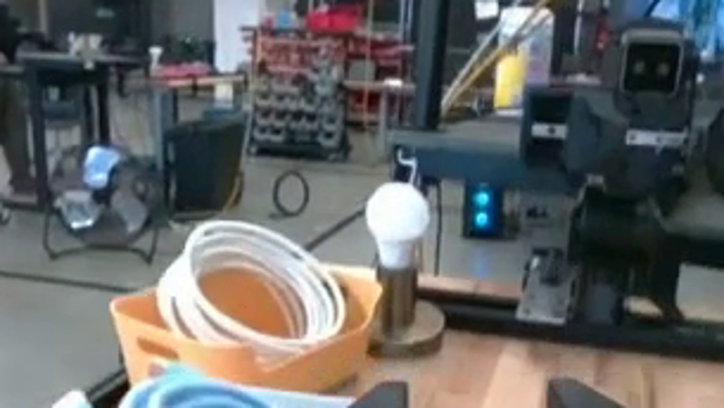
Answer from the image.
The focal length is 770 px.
Estimate the true distance between the spot at pixel x=13, y=79 and the spot at pixel x=65, y=126.
Answer:
About 1.0 ft.
What's farther from the viewpoint: the spot at pixel x=350, y=103 or the spot at pixel x=278, y=200?
Answer:
The spot at pixel x=350, y=103.
Of the two, the spot at pixel x=13, y=79 and the spot at pixel x=191, y=100, which one is farther back?
Answer:
The spot at pixel x=191, y=100.
Between the spot at pixel x=172, y=141 and the spot at pixel x=148, y=20, which is further from where the shot was taken?
Answer:
The spot at pixel x=148, y=20.
Distance of the spot at pixel x=65, y=126 from the lens?
Answer:
About 12.5 ft.
